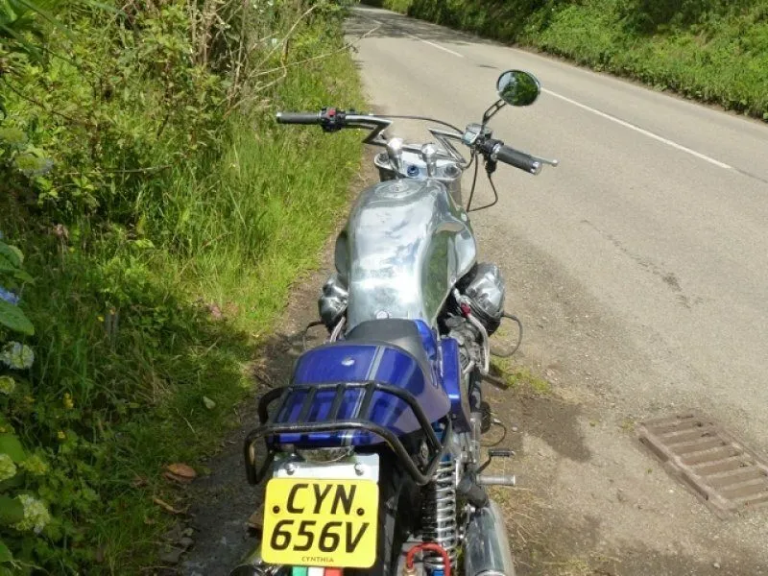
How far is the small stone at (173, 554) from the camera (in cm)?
279.9
